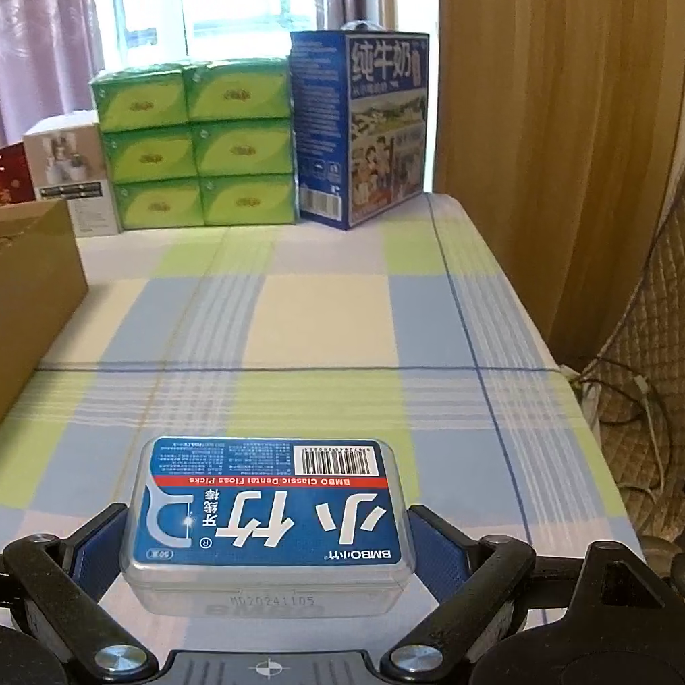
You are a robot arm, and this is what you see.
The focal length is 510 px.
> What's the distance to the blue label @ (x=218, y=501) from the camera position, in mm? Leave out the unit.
130
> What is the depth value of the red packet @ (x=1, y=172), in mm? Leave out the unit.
646
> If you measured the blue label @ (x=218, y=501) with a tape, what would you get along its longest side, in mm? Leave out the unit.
67
